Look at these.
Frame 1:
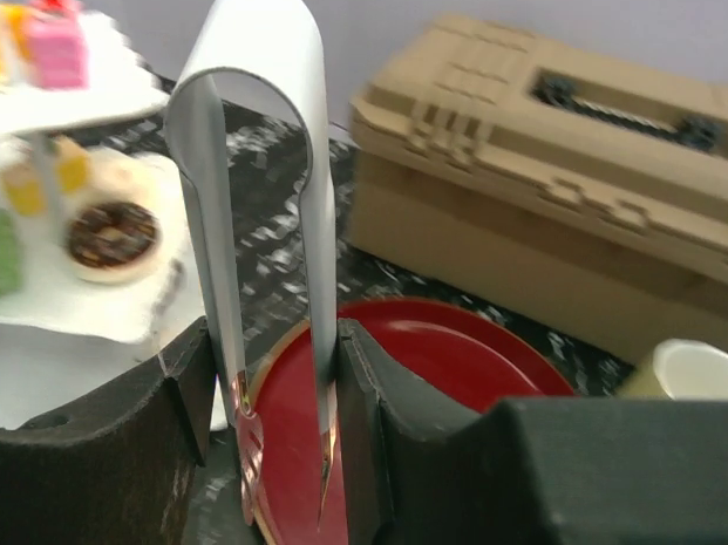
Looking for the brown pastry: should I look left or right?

Left.

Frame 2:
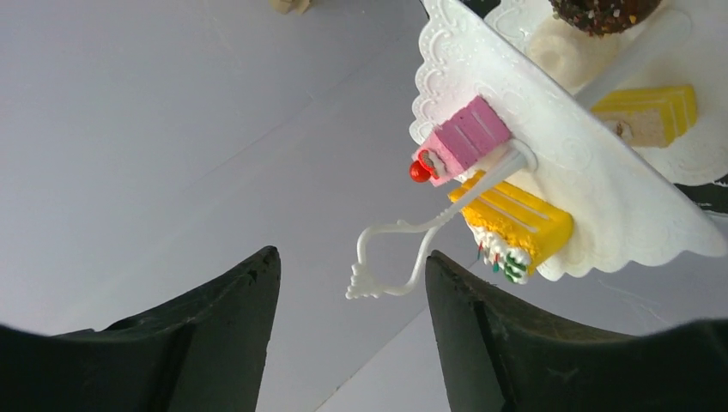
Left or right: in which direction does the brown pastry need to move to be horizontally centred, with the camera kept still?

Left.

